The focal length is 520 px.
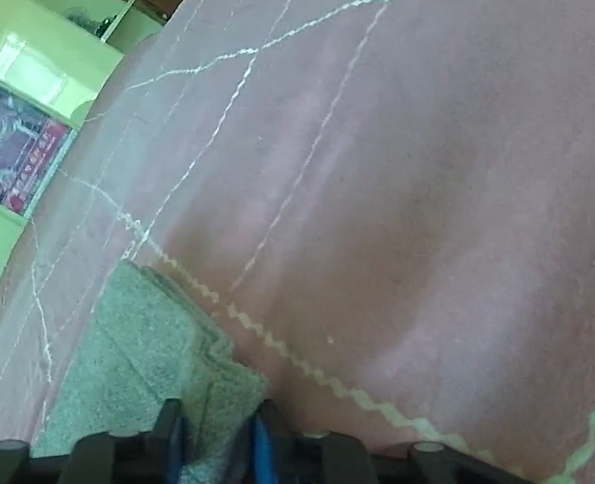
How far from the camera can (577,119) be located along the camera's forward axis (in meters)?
0.112

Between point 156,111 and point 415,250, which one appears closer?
point 415,250

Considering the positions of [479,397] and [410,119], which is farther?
[410,119]

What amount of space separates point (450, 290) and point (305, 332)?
0.051 m

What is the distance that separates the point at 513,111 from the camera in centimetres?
13.1

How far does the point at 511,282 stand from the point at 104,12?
244.3 centimetres

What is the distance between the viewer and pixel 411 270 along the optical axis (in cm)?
13.6

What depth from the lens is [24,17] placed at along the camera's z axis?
64.06 inches

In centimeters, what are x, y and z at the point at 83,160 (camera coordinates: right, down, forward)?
(-32.3, -12.9, 74.4)

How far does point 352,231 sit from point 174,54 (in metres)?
0.440

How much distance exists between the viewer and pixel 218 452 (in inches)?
4.80

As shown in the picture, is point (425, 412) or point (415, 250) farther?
point (415, 250)

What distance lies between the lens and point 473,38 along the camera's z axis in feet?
0.513

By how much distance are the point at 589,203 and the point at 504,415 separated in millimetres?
49

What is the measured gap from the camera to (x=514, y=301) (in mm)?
108

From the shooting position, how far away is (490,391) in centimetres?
10.3

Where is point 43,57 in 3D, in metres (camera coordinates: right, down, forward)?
(-0.917, -0.708, 1.692)

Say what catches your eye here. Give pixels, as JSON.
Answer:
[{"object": "pants", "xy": [156, 345]}]
